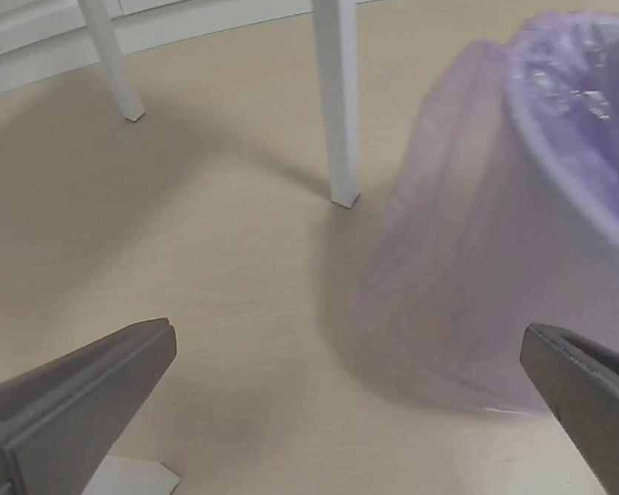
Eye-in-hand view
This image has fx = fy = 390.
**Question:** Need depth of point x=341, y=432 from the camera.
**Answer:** The camera is 31.8cm from point x=341, y=432.

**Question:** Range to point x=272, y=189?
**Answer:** I'd say 46.0cm.

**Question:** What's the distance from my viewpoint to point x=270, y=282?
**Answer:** It's 39.7cm away.

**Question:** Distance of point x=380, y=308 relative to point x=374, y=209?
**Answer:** I'd say 11.6cm.

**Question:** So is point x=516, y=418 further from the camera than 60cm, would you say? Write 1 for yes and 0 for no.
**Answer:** 0

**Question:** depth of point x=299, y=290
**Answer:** That's 38.9cm.

